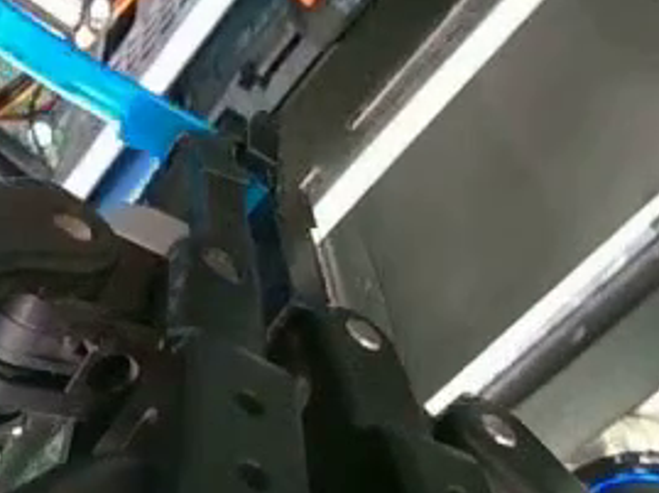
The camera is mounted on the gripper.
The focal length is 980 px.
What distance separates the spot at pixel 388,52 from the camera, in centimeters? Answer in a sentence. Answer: In camera coordinates, the spot at pixel 388,52 has a depth of 17.1 cm.
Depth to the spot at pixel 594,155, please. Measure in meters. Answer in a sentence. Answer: The range from the camera to the spot at pixel 594,155 is 0.229 m.
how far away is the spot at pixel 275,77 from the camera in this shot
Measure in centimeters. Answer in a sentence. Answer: Relative to the camera, the spot at pixel 275,77 sits at a depth of 17.0 cm.
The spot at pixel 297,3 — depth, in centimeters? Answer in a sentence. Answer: The spot at pixel 297,3 sits 16.1 cm from the camera.
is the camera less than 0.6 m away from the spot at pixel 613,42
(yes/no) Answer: yes
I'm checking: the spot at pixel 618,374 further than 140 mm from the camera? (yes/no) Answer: yes
